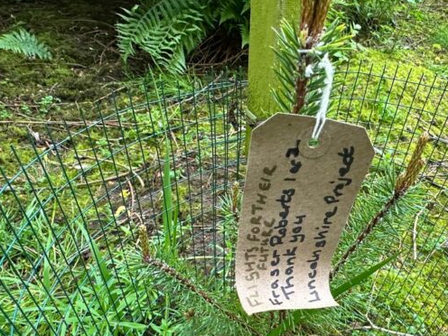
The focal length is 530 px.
To fit around the brown paper tag, the fingers should spread 0.063 meters.
The overall length of the brown paper tag works out to 0.117 meters.
